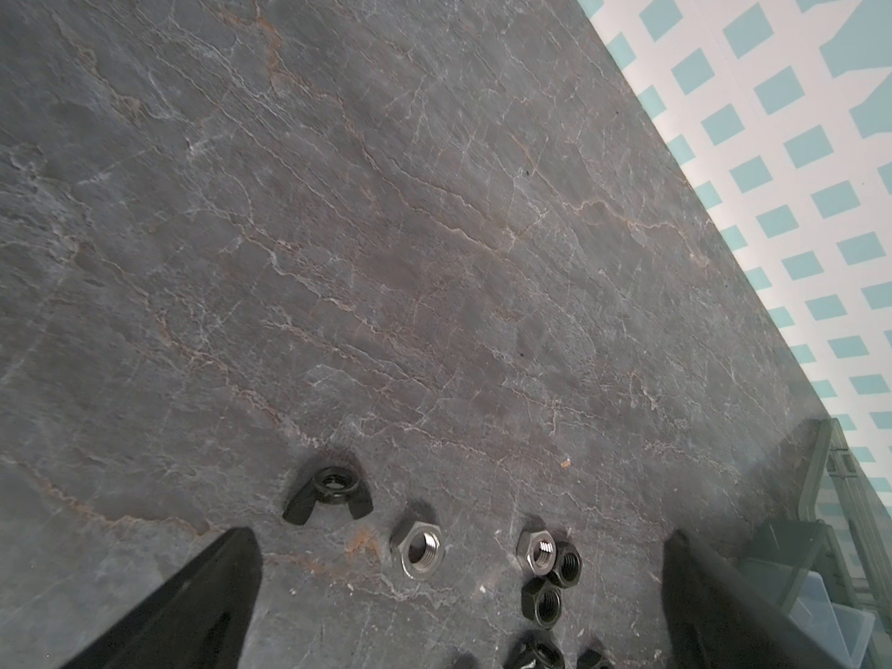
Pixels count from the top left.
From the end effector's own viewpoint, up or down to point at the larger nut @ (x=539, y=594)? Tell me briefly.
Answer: Down.
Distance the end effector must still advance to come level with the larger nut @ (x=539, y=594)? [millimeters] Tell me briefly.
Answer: 76 mm.
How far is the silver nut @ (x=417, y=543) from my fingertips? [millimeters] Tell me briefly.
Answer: 125 mm from the fingertips.
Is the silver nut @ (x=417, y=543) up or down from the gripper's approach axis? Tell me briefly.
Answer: It's down in the gripper's frame.
